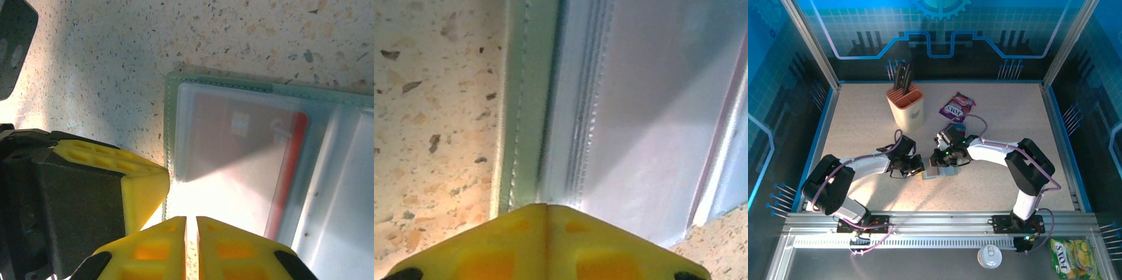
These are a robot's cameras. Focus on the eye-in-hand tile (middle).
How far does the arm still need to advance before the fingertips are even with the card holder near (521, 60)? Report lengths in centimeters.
0.7 cm
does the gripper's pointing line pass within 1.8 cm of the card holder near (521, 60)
no
